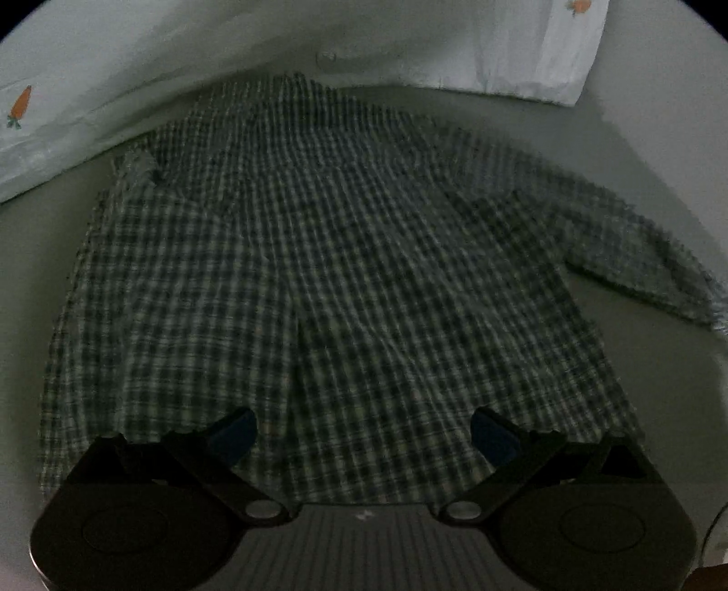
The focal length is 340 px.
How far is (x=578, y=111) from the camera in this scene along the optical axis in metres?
0.444

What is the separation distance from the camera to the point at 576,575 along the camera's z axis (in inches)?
1.35

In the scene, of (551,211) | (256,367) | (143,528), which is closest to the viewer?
(143,528)

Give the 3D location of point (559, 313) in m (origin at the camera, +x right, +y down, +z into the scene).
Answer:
(0.142, -0.007, 0.218)

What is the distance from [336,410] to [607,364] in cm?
19.2

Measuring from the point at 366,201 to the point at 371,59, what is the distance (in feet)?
1.016

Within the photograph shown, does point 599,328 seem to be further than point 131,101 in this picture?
No

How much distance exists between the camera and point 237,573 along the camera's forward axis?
0.041 m

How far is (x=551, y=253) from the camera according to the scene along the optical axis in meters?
0.246

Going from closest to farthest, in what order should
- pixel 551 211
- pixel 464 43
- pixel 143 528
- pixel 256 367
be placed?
1. pixel 143 528
2. pixel 256 367
3. pixel 551 211
4. pixel 464 43

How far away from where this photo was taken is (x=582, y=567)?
3.6cm

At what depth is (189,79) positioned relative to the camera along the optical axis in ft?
1.028

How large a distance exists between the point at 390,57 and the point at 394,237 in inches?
14.04

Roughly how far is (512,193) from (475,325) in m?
0.160

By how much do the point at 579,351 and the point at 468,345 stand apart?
0.086 m

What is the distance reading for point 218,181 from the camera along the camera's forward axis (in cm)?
27.4

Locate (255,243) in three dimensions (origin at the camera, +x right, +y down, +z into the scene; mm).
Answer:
(-79, -58, 233)

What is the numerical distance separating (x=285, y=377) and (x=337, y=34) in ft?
1.476

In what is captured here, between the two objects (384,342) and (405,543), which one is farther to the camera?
(384,342)

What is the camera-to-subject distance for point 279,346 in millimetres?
187

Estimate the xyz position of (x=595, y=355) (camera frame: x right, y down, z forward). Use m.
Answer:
(0.165, 0.023, 0.202)

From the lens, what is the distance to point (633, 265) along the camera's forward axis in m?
0.252

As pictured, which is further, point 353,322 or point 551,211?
point 551,211
